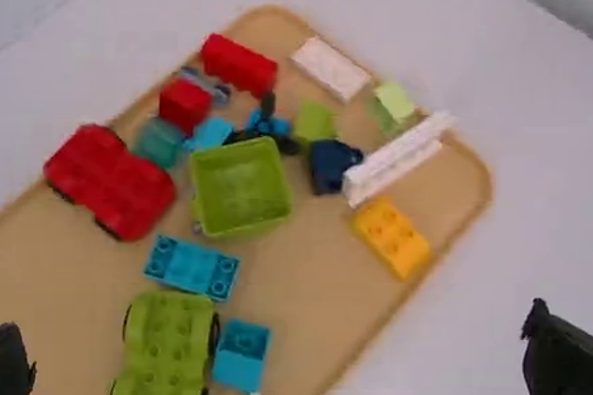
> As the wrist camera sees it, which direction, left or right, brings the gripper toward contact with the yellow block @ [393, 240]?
right
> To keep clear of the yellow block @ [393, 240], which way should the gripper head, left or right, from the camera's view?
left
